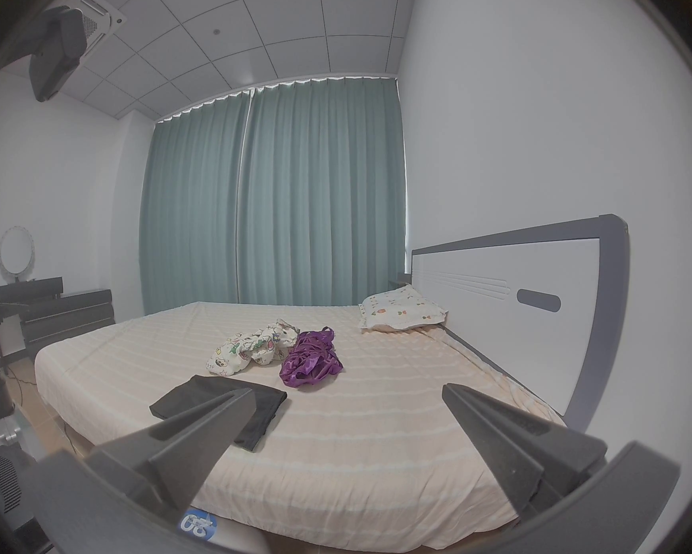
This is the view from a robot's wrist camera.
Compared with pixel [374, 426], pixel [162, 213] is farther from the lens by 5.2 feet.
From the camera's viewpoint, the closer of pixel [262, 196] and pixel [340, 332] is pixel [340, 332].
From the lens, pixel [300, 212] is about 6.4 feet away.
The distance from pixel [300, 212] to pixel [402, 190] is 3.3 feet.
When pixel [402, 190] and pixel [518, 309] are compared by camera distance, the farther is pixel [402, 190].
